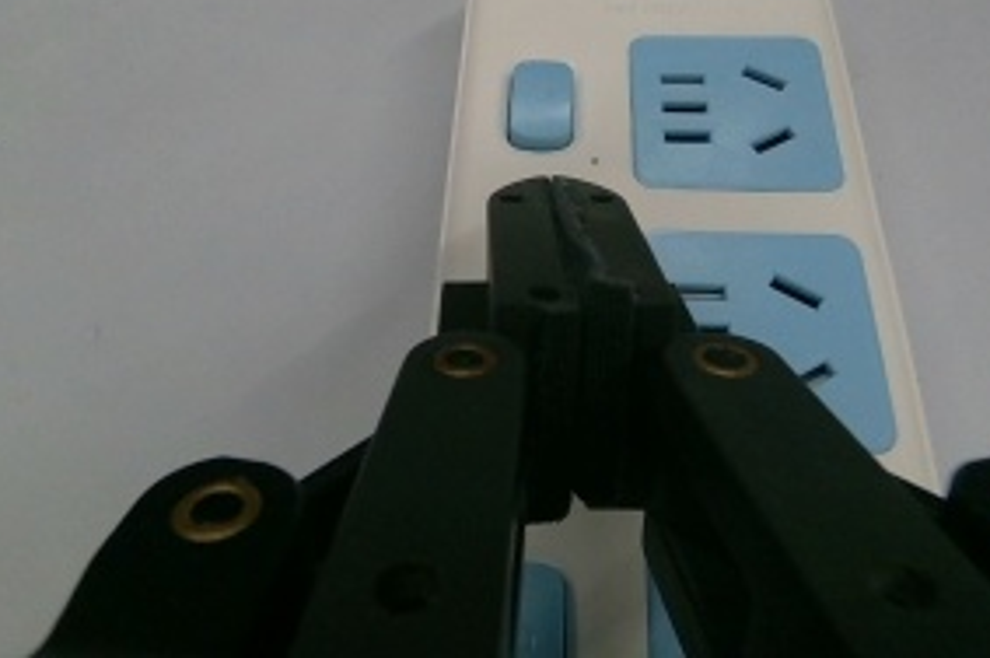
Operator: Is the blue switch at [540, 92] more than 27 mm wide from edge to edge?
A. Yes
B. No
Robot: B. No
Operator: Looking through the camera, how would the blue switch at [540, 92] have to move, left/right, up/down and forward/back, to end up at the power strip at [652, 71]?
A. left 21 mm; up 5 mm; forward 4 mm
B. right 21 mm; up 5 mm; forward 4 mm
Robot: B. right 21 mm; up 5 mm; forward 4 mm
